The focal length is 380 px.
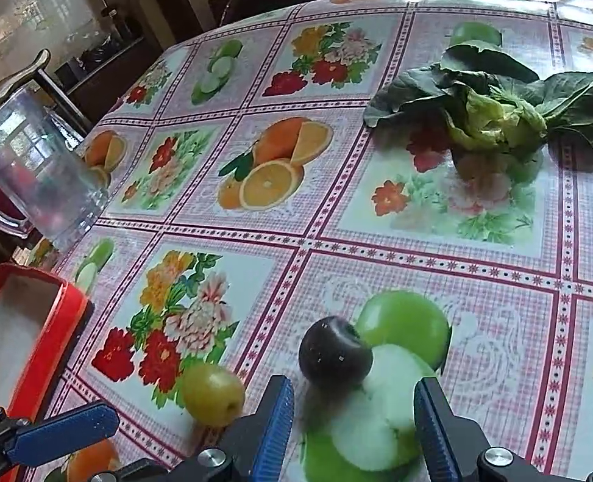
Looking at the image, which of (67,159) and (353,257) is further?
(67,159)

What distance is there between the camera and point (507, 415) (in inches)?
4.06

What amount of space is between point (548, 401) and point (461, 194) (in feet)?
0.355

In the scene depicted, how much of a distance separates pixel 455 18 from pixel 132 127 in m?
0.338

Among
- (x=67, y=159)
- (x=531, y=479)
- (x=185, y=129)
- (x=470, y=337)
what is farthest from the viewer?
(x=185, y=129)

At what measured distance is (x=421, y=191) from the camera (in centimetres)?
18.5

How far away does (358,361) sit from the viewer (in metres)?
0.122

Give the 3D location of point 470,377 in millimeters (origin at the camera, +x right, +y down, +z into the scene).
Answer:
(62, 49, 118)

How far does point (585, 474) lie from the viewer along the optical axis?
3.03 inches

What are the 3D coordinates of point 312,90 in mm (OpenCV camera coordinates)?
(10, -119, 281)

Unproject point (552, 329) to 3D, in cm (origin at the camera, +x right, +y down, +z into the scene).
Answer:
(9.6, 3.2, 11.5)

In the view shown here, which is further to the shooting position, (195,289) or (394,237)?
(195,289)

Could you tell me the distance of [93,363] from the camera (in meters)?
0.198

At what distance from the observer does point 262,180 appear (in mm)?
244

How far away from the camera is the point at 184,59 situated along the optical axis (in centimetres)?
39.8

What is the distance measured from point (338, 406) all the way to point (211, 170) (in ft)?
0.679

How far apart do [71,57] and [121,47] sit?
0.223 m

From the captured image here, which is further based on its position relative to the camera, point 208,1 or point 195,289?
point 208,1

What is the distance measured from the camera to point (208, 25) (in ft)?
5.208

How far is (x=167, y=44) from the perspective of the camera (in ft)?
4.914

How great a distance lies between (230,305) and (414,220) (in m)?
0.100

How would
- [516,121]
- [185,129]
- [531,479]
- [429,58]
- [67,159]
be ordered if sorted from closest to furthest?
[531,479] < [516,121] < [429,58] < [67,159] < [185,129]

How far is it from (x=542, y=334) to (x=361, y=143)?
0.156 meters
